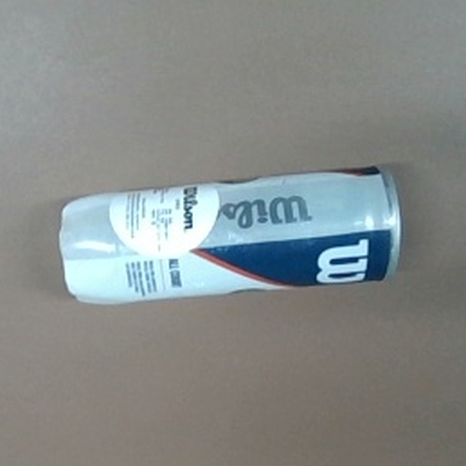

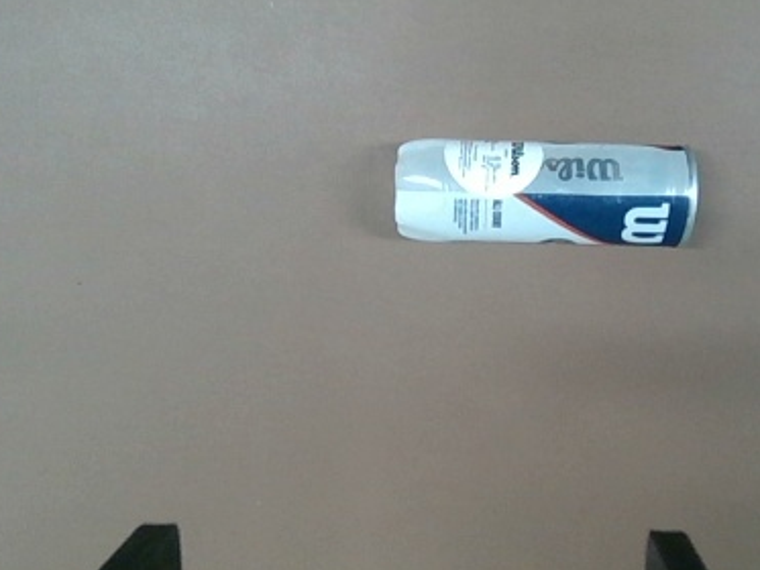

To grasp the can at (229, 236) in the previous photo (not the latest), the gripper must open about 7.0 cm.
